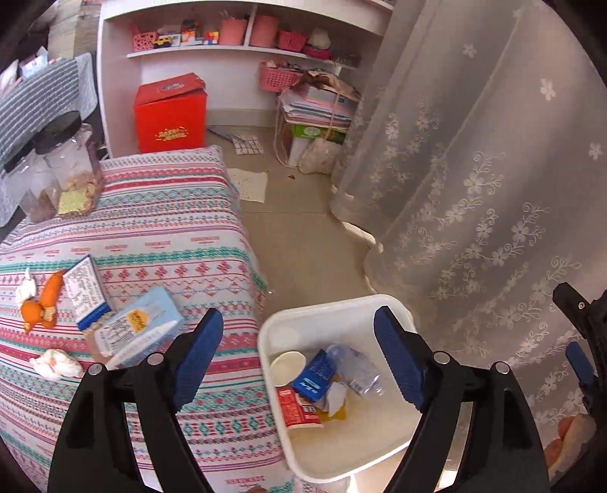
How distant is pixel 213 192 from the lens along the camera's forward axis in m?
0.361

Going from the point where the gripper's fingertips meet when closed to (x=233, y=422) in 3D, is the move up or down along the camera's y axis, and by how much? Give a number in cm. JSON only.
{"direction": "down", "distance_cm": 14.1}

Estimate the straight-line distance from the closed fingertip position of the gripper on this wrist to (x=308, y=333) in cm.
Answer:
25.8

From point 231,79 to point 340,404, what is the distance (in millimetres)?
1262

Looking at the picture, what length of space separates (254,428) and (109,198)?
0.410 metres

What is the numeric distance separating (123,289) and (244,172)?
27.25 inches

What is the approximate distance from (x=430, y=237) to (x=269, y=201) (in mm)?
524

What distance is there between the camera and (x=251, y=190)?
0.783 m

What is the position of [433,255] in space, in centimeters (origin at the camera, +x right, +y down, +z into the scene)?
(28.6, 0.9, 43.9)

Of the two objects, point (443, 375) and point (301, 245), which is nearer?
point (443, 375)

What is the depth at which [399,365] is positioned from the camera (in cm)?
8.0

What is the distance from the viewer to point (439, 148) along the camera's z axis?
1.428 ft

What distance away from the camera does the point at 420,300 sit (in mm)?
532

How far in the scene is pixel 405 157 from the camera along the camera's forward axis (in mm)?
518

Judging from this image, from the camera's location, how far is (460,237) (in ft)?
1.254

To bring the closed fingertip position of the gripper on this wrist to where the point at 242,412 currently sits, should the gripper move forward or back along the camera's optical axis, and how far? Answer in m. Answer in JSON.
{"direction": "forward", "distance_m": 0.063}

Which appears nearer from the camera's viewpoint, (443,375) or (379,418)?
(443,375)

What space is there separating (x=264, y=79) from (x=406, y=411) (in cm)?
111.9

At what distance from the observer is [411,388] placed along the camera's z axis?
0.068 metres

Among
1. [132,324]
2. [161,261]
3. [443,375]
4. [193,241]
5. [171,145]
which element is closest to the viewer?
[443,375]

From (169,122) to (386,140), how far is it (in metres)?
0.681

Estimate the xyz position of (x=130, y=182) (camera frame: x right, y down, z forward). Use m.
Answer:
(-0.303, -0.123, 0.329)

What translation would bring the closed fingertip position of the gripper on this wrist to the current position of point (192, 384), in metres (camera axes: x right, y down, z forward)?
(-0.040, 0.016, -0.059)

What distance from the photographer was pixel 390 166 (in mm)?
549

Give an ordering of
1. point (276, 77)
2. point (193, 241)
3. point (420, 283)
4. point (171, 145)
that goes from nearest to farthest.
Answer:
point (193, 241), point (420, 283), point (171, 145), point (276, 77)

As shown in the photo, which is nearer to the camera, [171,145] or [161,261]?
[161,261]

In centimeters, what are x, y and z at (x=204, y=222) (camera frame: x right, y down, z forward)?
(-13.9, -4.2, 32.4)
